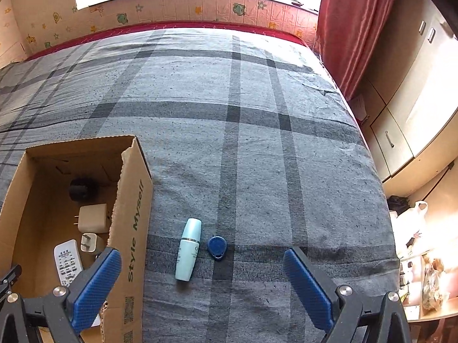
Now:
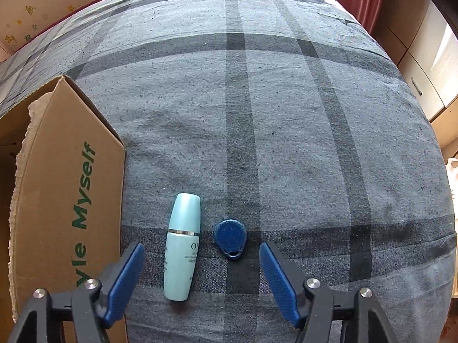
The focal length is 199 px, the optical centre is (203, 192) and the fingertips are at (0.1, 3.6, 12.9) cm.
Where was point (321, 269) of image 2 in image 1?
[271, 270]
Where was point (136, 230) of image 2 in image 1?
[158, 238]
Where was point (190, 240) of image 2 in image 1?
[195, 245]
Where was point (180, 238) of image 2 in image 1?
[189, 243]
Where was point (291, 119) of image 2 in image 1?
[261, 179]
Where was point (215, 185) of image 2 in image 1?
[210, 216]
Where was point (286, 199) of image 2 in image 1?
[251, 227]
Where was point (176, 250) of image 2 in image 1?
[186, 250]
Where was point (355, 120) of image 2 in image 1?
[307, 179]
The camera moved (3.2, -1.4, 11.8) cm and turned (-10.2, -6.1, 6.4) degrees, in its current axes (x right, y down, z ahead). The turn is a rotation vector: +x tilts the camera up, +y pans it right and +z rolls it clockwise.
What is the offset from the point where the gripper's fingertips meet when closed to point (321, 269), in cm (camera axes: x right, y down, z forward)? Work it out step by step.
Match in image 1: (271, 270)
Lens distortion: too large to triangulate
Depth by eye ≈ 13.9 cm
Right of the camera ≈ 10.1 cm
Down from the camera ≈ 6.7 cm
From the fingertips = (right, down, depth) - fingertips = (10.1, 6.7, 13.9) - (0.1, 3.6, 12.9) = (10.0, 3.1, 1.0) cm
Between the fingers? no
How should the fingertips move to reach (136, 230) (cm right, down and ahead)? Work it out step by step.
Match in image 1: (158, 238)
Lens distortion: small
Without the rotation = (158, 238) rotated by (10.2, 6.1, -6.4) degrees = (184, 205)
Disparity in x = 184 - 136 = 48 px
Pixels from centre = 184 - 203 = -19 px
Depth = (focal length × move right - pixels from centre × move ahead) / disparity = (199 × 3.2 - (-19) × 11.8) / 48 = (636.8 - (-224.2)) / 48 = 861 / 48 = 17.9 cm
Right of the camera ≈ -6.4 cm
Down from the camera ≈ 3.7 cm
From the fingertips = (right, down, depth) - fingertips = (-6.4, 3.7, 17.9) - (0.1, 3.6, 12.9) = (-6.5, 0.1, 5.0) cm
Between the fingers? no
